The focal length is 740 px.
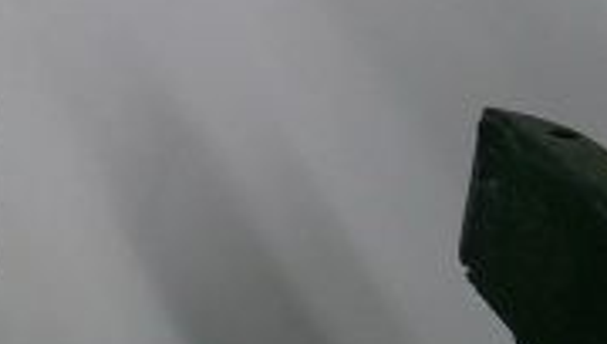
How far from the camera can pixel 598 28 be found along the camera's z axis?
158 mm

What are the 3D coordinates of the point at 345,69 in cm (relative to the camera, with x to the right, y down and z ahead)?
(0.8, -2.1, 15.5)

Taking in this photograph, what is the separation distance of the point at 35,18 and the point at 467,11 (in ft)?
0.304

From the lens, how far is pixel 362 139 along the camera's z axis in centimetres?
15.2

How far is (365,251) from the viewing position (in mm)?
148

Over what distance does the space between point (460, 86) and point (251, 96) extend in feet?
0.136

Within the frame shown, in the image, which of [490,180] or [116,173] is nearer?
[490,180]

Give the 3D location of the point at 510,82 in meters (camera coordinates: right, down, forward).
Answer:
(0.040, -0.018, 0.155)

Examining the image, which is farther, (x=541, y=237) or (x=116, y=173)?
(x=116, y=173)

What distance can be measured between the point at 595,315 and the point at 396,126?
7.5cm

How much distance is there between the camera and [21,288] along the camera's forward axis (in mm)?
145

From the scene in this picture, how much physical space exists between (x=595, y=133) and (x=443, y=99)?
2.9cm

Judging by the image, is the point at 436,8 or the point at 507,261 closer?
the point at 507,261

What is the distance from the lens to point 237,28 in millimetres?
156

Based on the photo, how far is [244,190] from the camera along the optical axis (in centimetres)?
15.0

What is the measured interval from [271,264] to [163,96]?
4.1cm

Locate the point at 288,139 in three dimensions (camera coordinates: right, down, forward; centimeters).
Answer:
(-0.4, -0.7, 15.2)

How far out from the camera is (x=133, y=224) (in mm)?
148

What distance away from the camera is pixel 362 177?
0.151 m

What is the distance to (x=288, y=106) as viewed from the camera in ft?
0.503

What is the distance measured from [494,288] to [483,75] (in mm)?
67
